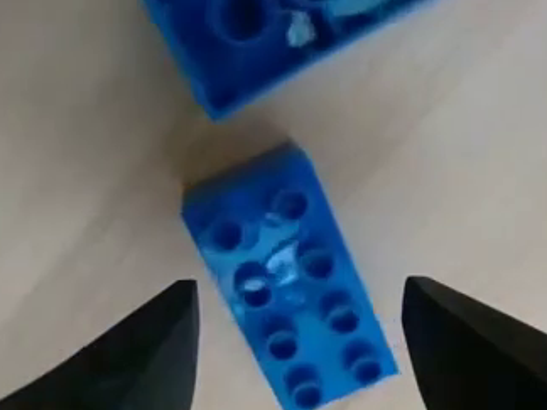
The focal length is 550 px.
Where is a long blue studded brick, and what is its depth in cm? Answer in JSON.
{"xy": [257, 216], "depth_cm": 12.4}
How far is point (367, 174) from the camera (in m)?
0.143
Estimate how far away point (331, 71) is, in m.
0.134
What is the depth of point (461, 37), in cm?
13.4
